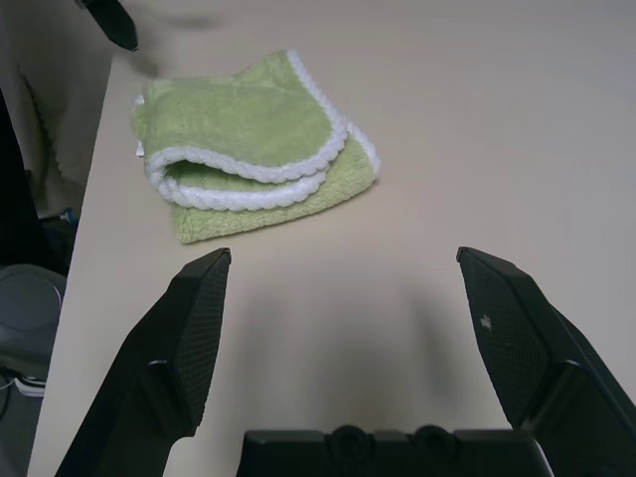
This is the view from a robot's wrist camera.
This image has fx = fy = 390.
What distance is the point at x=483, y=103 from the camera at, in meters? Looks like 0.311 meters.
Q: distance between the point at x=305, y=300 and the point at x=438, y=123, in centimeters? Somewhere around 18.3 centimeters.
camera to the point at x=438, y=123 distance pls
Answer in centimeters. That's 29.5 centimeters.
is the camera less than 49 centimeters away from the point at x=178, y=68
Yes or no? Yes
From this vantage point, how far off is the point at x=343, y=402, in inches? 6.6 inches, roughly.
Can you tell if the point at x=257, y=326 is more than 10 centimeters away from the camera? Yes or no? Yes
